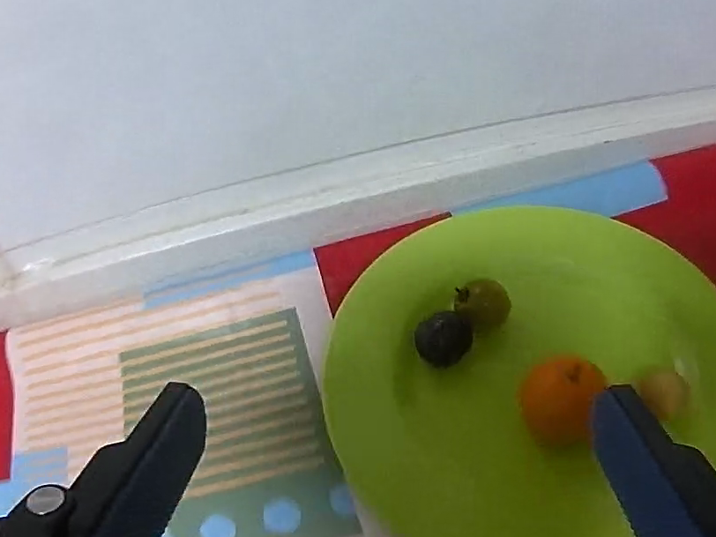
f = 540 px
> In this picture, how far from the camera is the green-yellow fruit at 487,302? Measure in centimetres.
26.0 cm
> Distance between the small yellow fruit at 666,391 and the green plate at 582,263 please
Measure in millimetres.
96 mm
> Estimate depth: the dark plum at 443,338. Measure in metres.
0.248 m
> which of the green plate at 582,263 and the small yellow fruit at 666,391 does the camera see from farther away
the green plate
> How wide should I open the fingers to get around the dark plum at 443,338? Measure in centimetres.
2.9 cm
